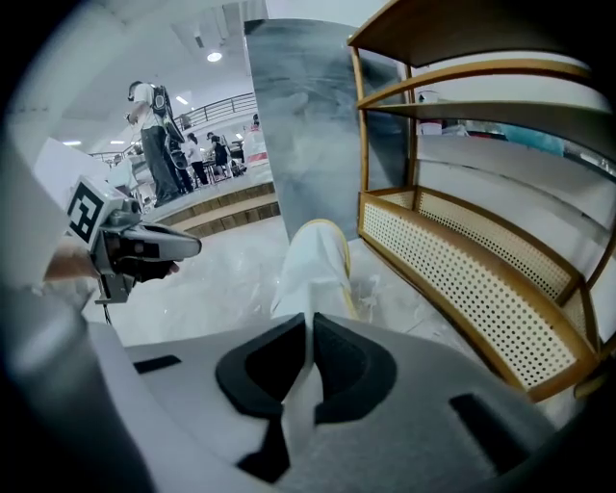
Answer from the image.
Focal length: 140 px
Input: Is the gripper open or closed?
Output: The gripper is closed on a thin part of a white item.
Input: Depth to the slipper at x=313, y=266, please. Use centimetres.
Output: 16.0
Input: How far is the point at x=270, y=229 from where the picture was taken? Use centimetres.
Output: 79.0
Input: Between the slipper at x=313, y=266 and the point at x=428, y=239, how far is it? Use centimetres.
Output: 25.3
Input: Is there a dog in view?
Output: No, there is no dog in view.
Input: From where this photo was taken, how far away is the point at x=187, y=223? Use centimetres.
Output: 94.0
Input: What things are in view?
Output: In view are a wooden rack with woven panels, a white item with a yellowish edge, a grey marble-like panel, a second hand-held gripper with a black-and-white marker, wooden-faced steps, a railing and several people.
